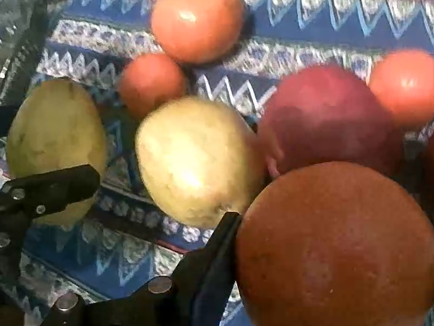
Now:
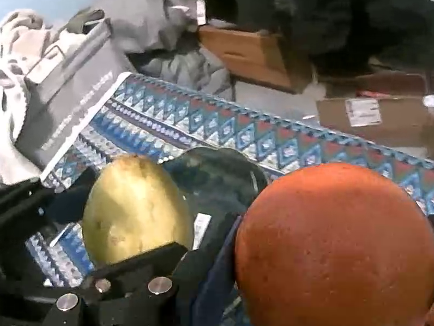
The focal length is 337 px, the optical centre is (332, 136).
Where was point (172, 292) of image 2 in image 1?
on the gripper
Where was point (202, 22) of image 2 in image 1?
out of view
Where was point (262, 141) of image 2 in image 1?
out of view
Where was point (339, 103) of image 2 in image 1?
out of view
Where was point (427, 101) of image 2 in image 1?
out of view
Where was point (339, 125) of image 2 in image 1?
out of view
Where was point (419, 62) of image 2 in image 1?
out of view
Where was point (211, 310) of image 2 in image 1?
on the gripper
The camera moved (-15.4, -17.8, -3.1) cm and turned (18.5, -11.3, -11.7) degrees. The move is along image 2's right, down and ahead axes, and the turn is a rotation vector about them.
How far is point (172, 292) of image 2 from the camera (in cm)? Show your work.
In image 1: it moves with the camera, so can't triangulate
Estimated depth ≈ 6.7 cm
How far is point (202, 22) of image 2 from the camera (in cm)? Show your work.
In image 1: out of view, so can't triangulate
Estimated depth ≈ 97.8 cm
